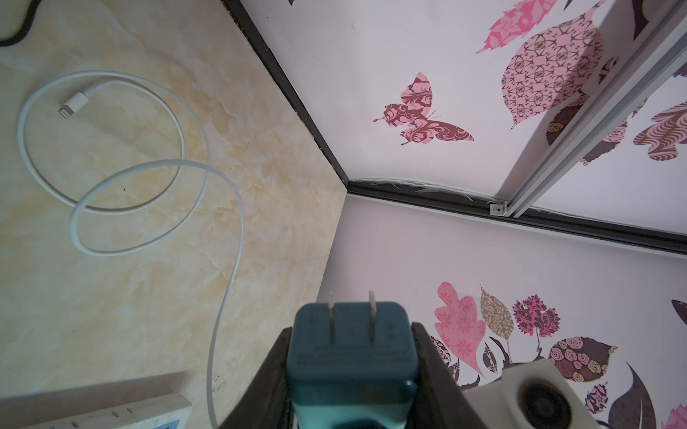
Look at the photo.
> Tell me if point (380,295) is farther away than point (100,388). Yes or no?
yes
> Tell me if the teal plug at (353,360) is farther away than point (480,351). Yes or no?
no
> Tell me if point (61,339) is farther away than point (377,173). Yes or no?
no
